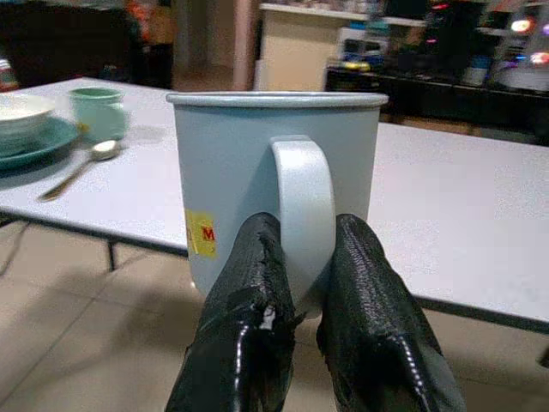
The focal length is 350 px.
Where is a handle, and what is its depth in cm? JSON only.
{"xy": [305, 190], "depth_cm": 7.7}
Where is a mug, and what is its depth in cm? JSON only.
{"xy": [288, 154], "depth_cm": 8.0}
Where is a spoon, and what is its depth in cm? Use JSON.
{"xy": [104, 150], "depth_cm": 50.8}
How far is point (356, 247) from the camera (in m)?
0.08
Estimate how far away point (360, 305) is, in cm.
6.4
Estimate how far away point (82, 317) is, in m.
1.08
